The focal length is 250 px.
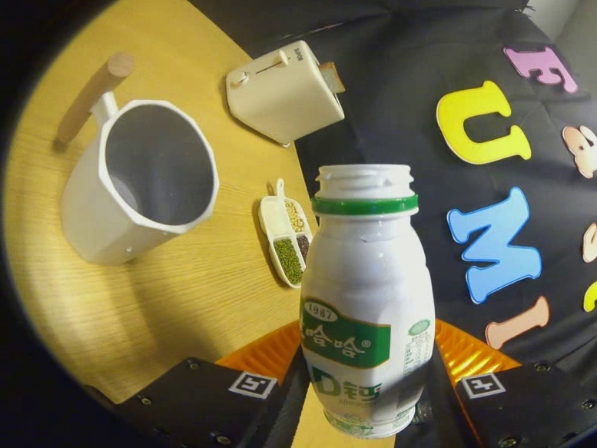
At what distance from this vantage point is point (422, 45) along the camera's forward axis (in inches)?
26.55

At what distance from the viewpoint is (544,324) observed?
0.537 meters

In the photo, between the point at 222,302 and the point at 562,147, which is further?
the point at 562,147

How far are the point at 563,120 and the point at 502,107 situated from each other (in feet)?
1.050

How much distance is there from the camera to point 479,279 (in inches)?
25.31

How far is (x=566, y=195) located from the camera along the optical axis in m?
0.506

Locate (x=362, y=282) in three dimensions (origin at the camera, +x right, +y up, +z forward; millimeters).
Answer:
(21, -23, 81)

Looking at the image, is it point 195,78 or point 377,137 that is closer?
point 195,78

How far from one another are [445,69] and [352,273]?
1.021 metres

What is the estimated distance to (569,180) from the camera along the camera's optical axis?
49.7 cm

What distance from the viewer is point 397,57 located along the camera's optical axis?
28.01 inches

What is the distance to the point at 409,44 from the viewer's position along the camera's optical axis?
0.692 m

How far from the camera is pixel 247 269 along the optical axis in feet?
1.093

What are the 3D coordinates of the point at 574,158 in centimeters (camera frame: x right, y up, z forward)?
(100.4, 29.8, 47.8)

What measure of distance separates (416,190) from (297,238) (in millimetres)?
454

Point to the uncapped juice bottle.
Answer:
(367, 294)

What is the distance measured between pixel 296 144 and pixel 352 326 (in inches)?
32.86

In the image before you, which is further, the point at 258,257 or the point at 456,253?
the point at 456,253
